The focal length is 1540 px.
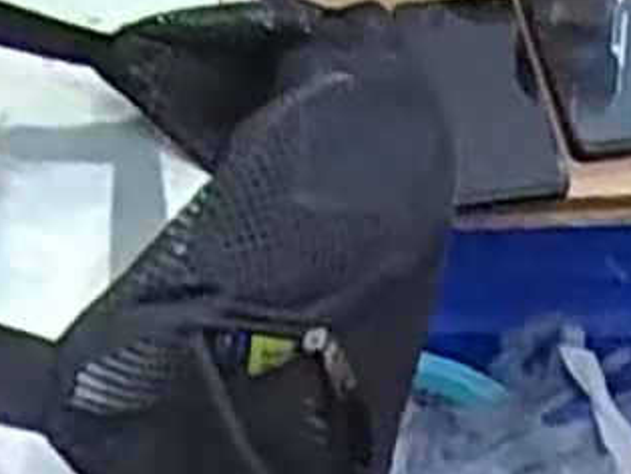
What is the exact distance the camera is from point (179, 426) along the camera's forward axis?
15.71 inches

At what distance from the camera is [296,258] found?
0.47 metres

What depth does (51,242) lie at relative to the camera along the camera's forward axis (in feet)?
1.67

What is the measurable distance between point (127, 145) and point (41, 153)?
0.03 metres

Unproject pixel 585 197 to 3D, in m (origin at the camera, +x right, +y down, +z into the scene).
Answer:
(0.145, -0.020, 0.821)

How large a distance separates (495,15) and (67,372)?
591 mm

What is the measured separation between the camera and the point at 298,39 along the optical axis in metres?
0.52

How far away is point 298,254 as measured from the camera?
18.50 inches

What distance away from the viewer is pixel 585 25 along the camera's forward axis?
105.3 cm

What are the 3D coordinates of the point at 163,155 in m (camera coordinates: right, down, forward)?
(-0.051, -0.028, 0.528)

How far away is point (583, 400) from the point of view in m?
0.99

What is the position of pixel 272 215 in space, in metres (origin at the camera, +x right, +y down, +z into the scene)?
(-0.013, -0.006, 0.469)

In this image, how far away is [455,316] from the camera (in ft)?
3.28

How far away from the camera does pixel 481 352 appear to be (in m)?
1.02
